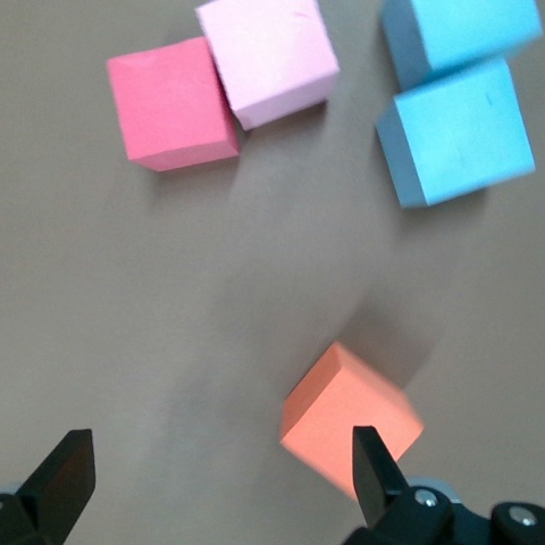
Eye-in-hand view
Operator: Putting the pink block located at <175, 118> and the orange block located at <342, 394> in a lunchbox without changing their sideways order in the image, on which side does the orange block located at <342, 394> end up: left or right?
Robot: Right.
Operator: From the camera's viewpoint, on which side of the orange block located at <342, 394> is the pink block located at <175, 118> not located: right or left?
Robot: Right.
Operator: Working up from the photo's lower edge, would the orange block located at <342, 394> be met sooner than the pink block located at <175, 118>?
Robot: Yes.
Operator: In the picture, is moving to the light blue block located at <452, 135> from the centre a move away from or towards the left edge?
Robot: Away from.
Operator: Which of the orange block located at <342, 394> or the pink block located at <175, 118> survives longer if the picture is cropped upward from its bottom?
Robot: The pink block.
